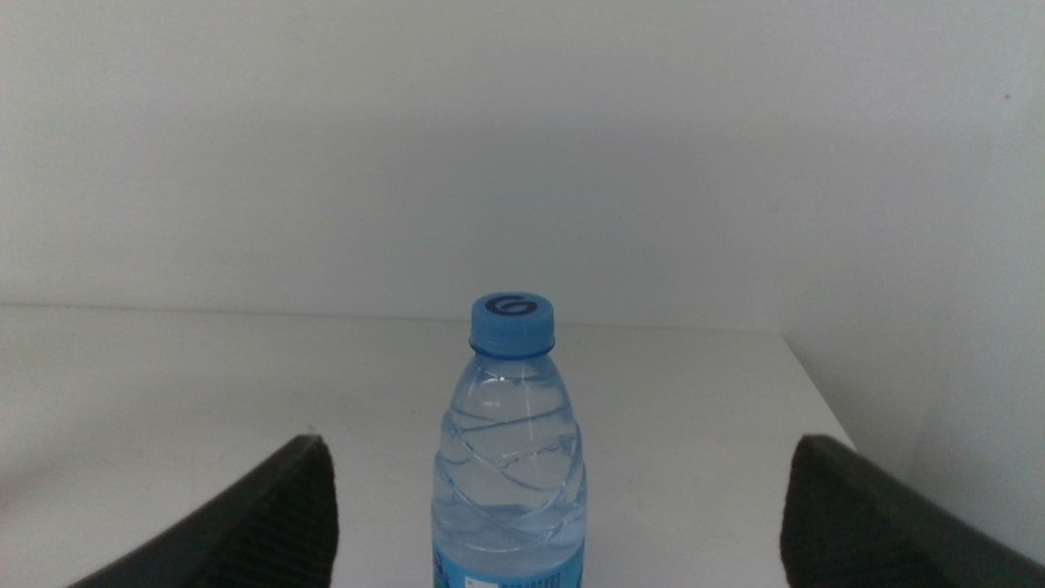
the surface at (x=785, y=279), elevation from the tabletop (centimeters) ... 5
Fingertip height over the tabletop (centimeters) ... 19
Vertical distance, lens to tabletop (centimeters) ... 26
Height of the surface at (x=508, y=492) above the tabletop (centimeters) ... 9
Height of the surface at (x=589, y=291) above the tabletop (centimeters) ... 3
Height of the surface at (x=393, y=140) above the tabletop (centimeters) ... 16
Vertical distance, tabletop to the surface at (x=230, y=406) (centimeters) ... 0
